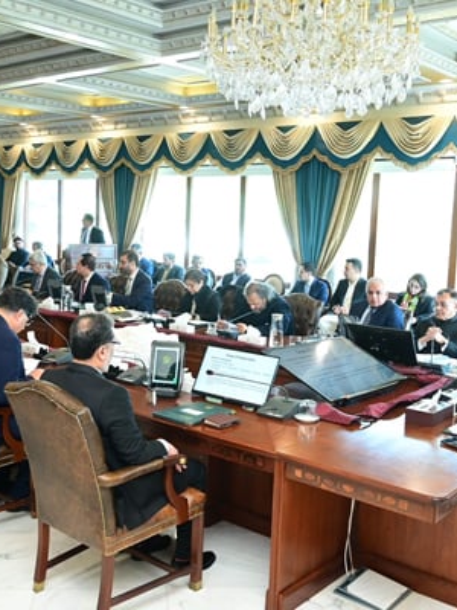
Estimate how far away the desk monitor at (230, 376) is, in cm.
331.9
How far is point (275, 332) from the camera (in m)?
5.154
